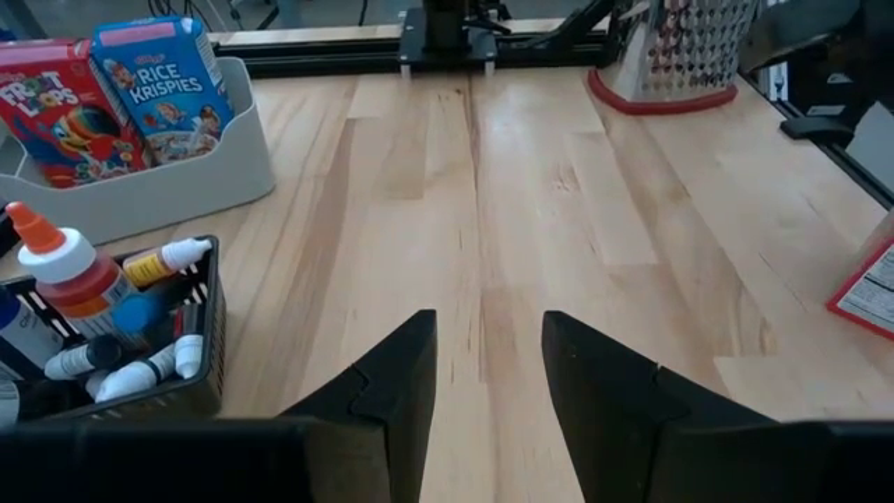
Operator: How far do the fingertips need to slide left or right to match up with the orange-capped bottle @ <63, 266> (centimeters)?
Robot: Left 20.3 cm
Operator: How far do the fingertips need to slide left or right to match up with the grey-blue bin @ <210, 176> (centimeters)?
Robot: Left 20.6 cm
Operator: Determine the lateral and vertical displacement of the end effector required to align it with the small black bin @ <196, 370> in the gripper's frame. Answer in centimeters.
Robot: Left 14.3 cm / down 8.0 cm
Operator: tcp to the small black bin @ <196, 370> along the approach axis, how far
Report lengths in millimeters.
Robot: 102 mm
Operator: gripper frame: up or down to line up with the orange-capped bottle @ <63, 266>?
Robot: Down
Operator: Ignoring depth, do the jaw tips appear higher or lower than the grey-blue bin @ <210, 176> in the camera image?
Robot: Lower
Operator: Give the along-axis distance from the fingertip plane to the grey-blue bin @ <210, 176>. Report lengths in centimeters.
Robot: 26.6 cm
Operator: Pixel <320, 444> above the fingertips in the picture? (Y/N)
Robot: N
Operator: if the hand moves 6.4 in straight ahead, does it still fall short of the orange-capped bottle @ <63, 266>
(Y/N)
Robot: N
